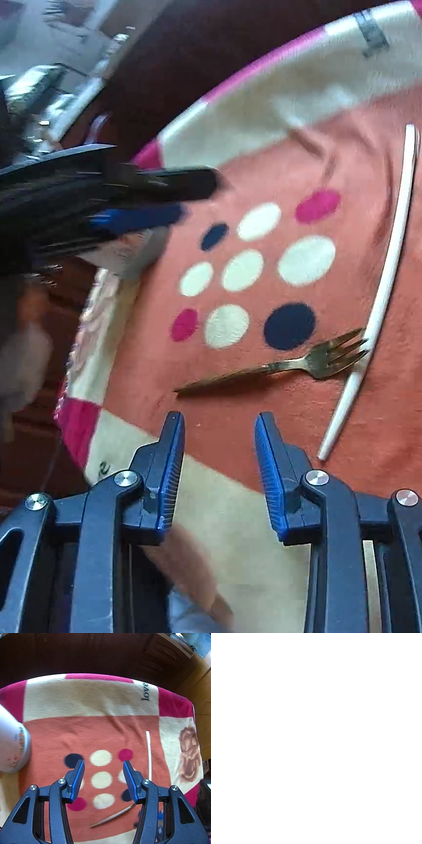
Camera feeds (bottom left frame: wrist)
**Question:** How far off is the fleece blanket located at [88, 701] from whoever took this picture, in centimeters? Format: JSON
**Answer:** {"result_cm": 19.9}

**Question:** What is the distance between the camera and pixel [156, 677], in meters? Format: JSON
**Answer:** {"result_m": 0.826}

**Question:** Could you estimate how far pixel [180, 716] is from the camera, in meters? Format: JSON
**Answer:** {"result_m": 0.276}

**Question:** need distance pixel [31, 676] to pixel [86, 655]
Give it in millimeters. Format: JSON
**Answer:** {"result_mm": 581}

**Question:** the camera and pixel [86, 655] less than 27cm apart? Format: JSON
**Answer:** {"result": false}

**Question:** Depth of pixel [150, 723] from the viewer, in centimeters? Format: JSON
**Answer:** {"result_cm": 24.0}

